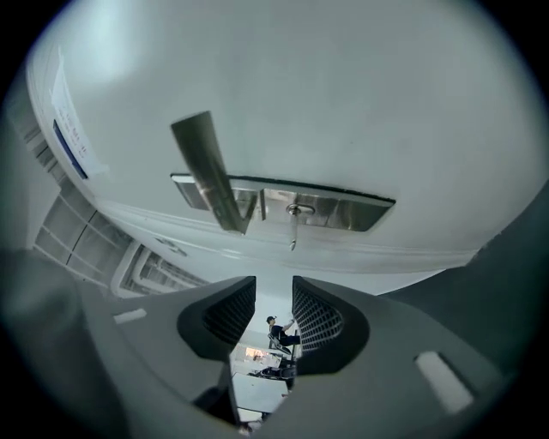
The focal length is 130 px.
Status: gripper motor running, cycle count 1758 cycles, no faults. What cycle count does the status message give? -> 1758 cycles
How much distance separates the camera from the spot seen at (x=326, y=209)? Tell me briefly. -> Depth: 176 mm.
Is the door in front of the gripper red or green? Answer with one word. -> White
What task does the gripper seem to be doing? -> Opening a door by its handle
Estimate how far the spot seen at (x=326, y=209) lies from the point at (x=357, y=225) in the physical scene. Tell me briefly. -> Straight line: 70 mm.
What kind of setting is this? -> Indoors, in front of a white door
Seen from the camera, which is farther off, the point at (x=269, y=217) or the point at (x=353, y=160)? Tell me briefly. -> The point at (x=269, y=217) is more distant.
